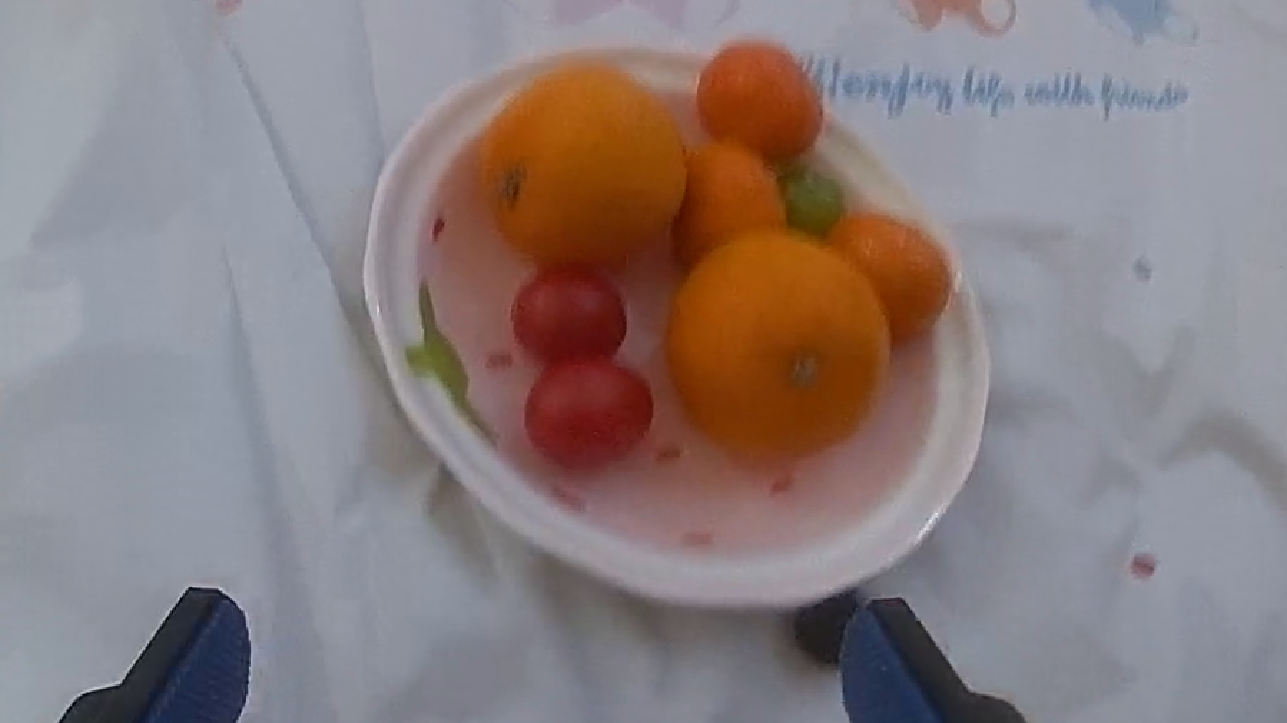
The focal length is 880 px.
the red tomato at (589, 413)_width ... 3.5 centimetres.
